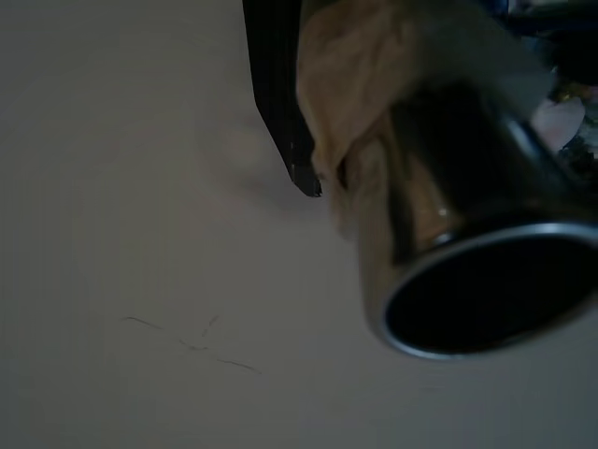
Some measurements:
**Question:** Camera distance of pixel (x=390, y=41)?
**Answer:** The depth of pixel (x=390, y=41) is 4.8 centimetres.

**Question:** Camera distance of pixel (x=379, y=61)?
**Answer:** The depth of pixel (x=379, y=61) is 4.8 centimetres.

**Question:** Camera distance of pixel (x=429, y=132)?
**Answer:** The depth of pixel (x=429, y=132) is 4.2 centimetres.

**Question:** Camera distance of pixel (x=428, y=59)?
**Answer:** The depth of pixel (x=428, y=59) is 4.5 centimetres.

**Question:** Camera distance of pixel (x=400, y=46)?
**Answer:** The depth of pixel (x=400, y=46) is 4.7 centimetres.

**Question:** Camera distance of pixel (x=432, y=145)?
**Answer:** The depth of pixel (x=432, y=145) is 4.2 centimetres.

